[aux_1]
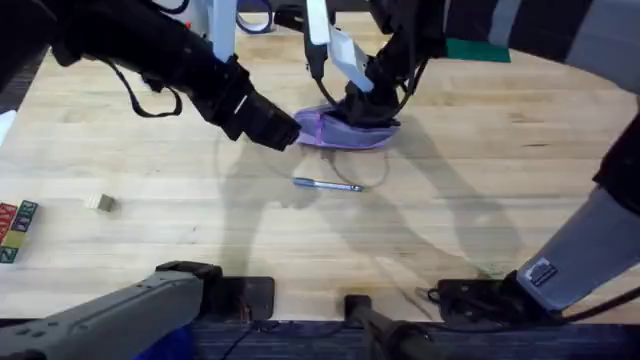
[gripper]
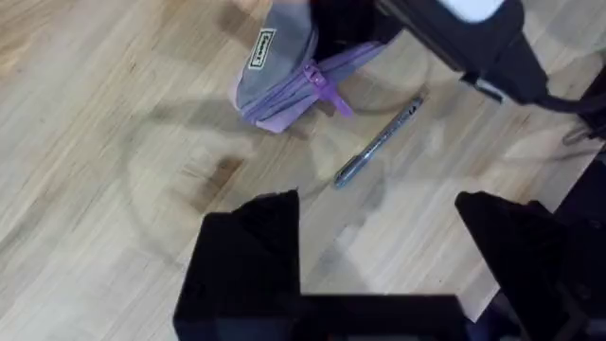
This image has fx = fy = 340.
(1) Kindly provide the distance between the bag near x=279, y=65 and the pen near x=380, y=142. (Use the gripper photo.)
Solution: About 158 millimeters.
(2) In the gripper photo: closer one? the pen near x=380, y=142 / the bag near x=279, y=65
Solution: The bag is closer.
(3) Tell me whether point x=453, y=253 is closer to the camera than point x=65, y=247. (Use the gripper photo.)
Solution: no
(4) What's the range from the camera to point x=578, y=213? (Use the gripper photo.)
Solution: 456 millimeters or so.
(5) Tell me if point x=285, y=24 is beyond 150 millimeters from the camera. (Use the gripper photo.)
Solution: yes
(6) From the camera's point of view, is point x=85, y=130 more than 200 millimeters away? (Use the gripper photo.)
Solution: yes
